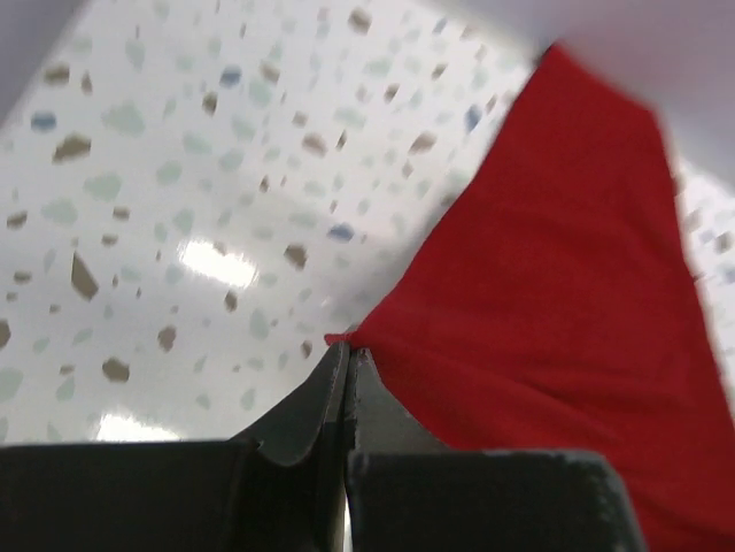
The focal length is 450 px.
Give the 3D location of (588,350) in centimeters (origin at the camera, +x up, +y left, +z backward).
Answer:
(-5.7, -17.3, -36.0)

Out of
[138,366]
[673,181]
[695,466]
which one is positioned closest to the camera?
[138,366]

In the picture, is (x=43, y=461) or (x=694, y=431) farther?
(x=694, y=431)

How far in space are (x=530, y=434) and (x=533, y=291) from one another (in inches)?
4.34

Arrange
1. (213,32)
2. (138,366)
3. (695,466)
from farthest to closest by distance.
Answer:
1. (695,466)
2. (213,32)
3. (138,366)

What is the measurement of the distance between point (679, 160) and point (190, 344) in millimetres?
474

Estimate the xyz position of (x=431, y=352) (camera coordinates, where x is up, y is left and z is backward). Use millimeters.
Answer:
(-53, -41, -330)

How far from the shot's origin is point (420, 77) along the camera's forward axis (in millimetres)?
377

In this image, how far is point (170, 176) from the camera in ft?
1.063

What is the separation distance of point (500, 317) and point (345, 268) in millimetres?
127

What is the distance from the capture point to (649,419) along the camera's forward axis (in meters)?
0.368

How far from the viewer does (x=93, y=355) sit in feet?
0.993

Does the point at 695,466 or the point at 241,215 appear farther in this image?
the point at 695,466

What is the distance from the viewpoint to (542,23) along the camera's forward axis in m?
0.393

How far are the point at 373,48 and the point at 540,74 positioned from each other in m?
0.155

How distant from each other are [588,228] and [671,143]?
0.148m

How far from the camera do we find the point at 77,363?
30.0 cm

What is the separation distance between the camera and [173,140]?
327mm

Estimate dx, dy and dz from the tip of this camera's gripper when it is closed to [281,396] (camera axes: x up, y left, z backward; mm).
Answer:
(-61, 60, -181)

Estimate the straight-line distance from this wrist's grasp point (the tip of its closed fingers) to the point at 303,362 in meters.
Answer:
0.195

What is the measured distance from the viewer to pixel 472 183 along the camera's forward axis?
0.378 meters

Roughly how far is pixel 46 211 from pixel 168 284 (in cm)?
9.4

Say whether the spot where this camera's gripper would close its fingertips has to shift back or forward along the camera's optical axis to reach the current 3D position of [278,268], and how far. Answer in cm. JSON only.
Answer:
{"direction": "forward", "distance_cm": 18.8}

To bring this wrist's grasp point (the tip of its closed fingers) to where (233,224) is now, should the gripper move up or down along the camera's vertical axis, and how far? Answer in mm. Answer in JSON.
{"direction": "up", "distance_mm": 65}

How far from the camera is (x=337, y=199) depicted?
351mm

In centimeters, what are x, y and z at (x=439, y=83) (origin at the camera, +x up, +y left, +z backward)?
(16.7, -5.5, -38.0)

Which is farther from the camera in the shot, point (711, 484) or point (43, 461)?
point (711, 484)
